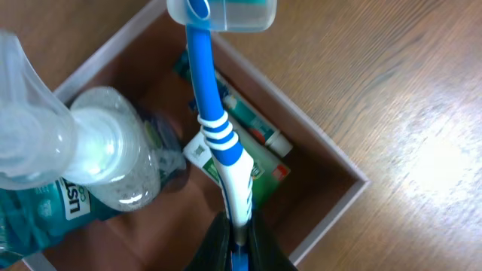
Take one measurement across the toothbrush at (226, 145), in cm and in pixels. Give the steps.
Actual span ~ 6.6 cm
Edges: (199, 28), (246, 231)
Span in pixels = sqrt((246 - 199)**2 + (231 - 28)**2) = 208 px
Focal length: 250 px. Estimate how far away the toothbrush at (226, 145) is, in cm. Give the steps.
Depth = focal length * actual span / span in pixels = 250 * 6.6 / 208 = 7.9 cm
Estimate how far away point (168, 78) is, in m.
0.258
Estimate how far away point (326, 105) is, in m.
0.255
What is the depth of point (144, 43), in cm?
19.4
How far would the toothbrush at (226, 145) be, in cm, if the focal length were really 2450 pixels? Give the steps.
Depth = focal length * actual span / span in pixels = 2450 * 6.6 / 208 = 77.7 cm
